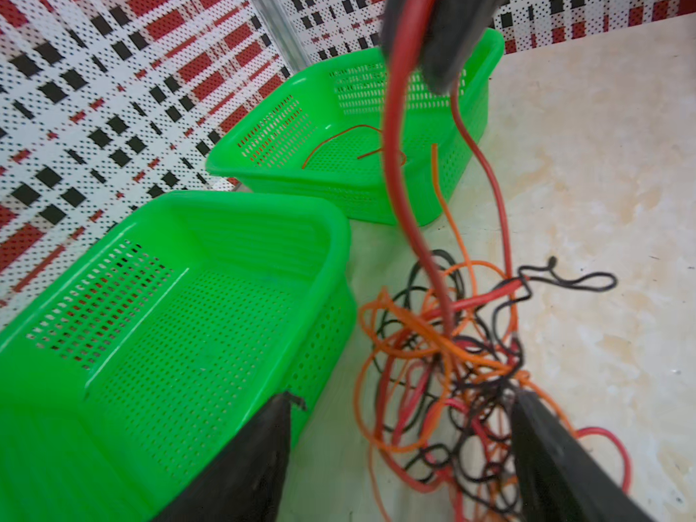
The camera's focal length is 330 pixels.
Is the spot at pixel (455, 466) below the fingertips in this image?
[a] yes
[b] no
a
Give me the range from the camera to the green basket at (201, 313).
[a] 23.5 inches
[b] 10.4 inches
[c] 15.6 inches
c
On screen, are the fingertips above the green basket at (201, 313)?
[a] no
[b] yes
a
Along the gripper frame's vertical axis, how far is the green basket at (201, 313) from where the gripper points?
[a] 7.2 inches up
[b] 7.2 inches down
b
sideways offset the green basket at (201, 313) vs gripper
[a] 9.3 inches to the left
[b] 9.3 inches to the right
a
